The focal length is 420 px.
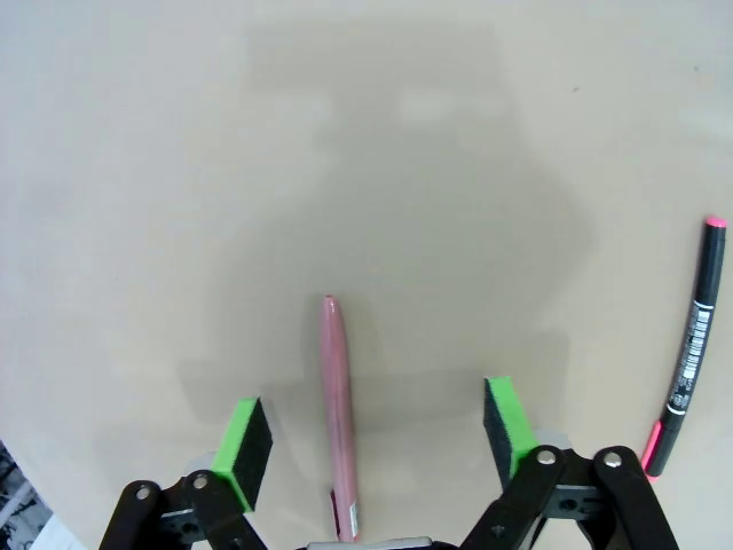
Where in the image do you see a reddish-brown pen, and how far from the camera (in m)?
(340, 433), 0.156 m

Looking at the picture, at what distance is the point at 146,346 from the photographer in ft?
0.498

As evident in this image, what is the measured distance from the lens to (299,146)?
4.84 inches

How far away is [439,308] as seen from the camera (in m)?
0.140

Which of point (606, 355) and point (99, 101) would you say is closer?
point (99, 101)

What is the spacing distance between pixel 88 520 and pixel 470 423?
26.8 centimetres

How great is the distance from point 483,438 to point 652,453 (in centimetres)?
9.3

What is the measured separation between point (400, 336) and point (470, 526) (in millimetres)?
118

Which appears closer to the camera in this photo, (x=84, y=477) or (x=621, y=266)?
(x=621, y=266)

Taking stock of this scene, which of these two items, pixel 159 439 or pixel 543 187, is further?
pixel 159 439

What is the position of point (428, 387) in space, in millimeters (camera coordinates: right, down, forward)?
(22, 39, 152)

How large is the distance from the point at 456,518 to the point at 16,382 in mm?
248

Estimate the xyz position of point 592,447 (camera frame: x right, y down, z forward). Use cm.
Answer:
(10.2, 7.5, 16.2)

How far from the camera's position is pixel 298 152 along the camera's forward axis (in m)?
0.124

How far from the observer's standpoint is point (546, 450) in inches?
4.09

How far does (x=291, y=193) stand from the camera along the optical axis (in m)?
0.128

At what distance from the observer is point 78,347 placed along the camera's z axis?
155 millimetres

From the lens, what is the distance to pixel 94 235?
0.445 feet
